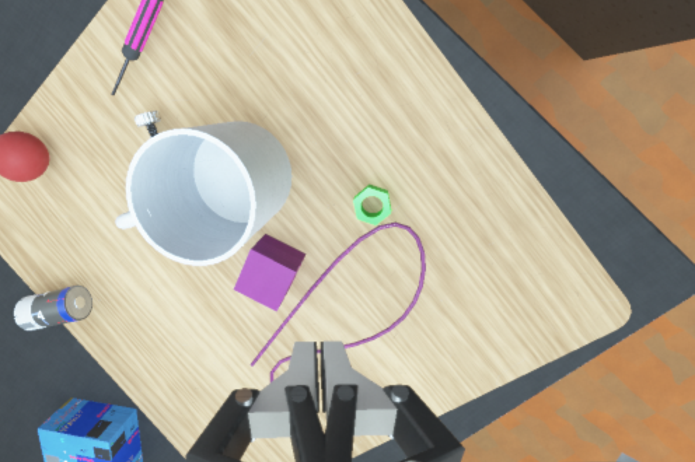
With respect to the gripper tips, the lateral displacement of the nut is 50 millimeters to the right.
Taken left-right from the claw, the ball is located 230 millimeters to the left.
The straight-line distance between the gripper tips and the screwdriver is 282 millimeters.
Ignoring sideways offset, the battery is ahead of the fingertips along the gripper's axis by 187 millimeters.
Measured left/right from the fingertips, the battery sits 228 millimeters to the left.
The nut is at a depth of 313 millimeters.
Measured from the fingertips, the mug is 233 millimeters away.
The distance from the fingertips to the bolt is 254 millimeters.
